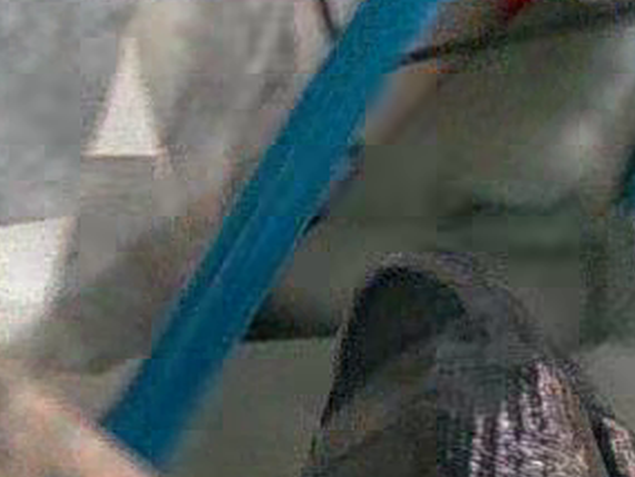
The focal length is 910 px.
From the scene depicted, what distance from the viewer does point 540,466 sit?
66 millimetres

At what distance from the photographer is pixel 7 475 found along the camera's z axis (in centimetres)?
5.8

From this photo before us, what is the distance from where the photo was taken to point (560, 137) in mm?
812

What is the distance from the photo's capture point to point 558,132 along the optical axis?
0.813m
